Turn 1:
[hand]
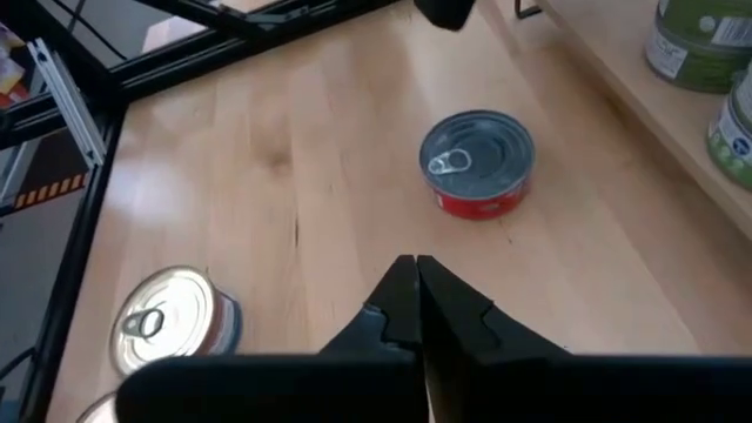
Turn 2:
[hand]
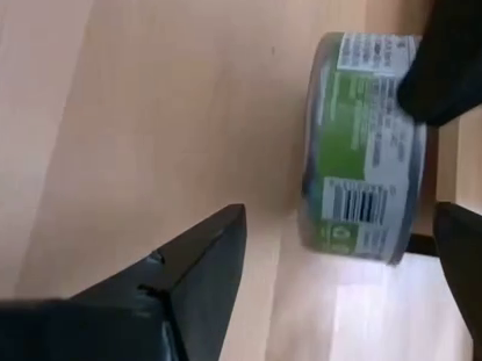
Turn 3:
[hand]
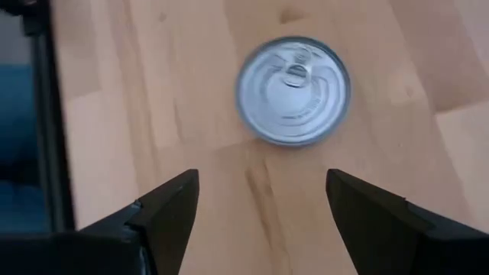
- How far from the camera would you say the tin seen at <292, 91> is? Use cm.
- 19.0cm
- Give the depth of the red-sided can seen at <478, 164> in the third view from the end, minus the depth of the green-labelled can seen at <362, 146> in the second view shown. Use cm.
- 17.9cm
